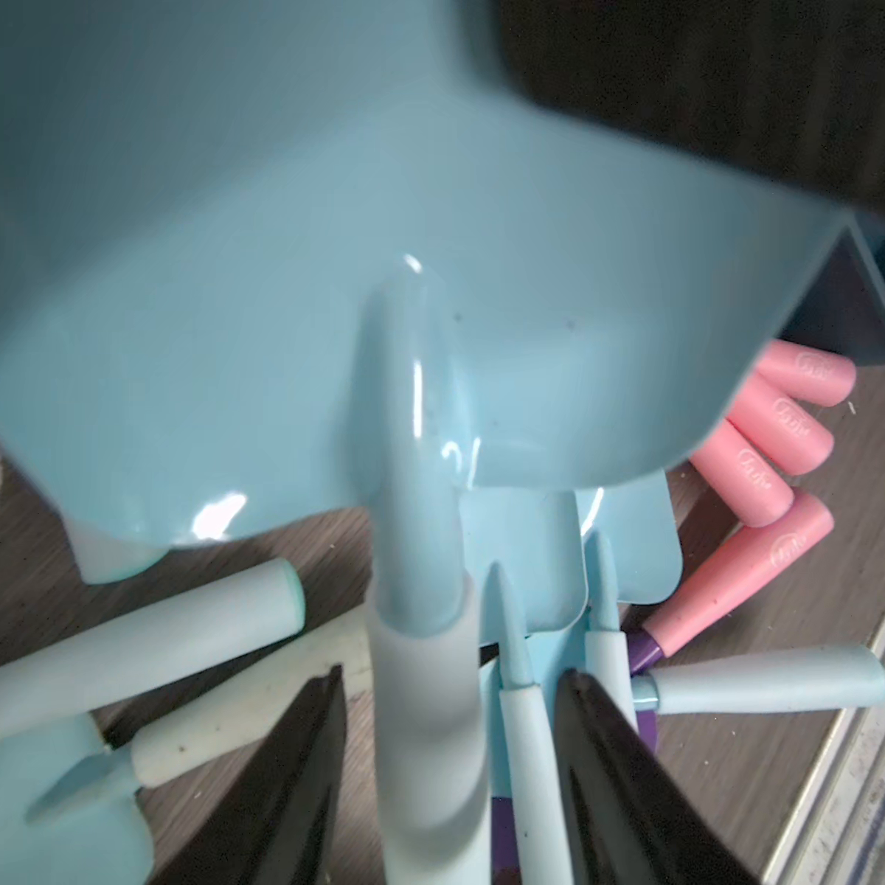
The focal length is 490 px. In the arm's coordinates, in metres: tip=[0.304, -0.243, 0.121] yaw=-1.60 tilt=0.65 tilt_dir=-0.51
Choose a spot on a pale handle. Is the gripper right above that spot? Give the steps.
Pale handle: pixel (234, 616)
Spot straight below the gripper: (441, 705)
Gap right in the image ≈ -0.041 m
Gap up in the image ≈ 0.000 m
Image right, in the arm's axes = (cos(yaw), sin(yaw)) = (cos(-1.60), sin(-1.60)) = (-0.029, -1.000)
Image up, in the arm's axes = (-sin(yaw), cos(yaw)) = (1.000, -0.029)
Move = gap right × image right + gap up × image up = -0.041 × (-0.029, -1.000) + 0.000 × (1.000, -0.029) = (0.001, 0.041) m
Goal = tip + move = (0.304, -0.243) + (0.001, 0.041) = (0.305, -0.202) m
Length of the move = √(0.001² + 0.041²) = 0.041 m
Lined up (within 0.02 m)? 0.041 ≥ 0.02, so no
